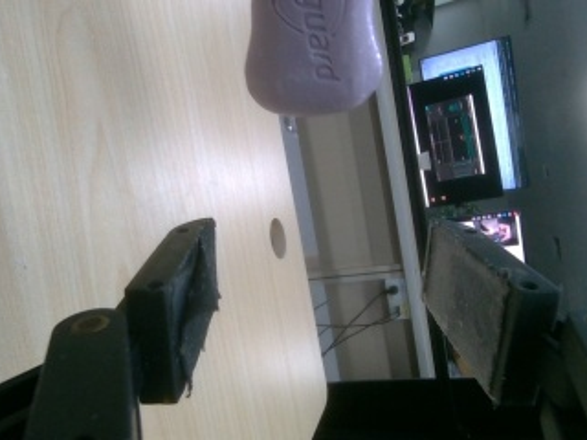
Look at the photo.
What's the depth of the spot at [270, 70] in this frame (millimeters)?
139 millimeters
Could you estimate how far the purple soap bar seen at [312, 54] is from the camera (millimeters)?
135 millimeters
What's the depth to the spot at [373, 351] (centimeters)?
188.6 centimeters
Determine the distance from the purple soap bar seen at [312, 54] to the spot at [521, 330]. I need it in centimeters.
10.5 centimeters
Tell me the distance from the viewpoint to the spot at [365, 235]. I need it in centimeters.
187.5 centimeters
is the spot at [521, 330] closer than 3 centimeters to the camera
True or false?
False
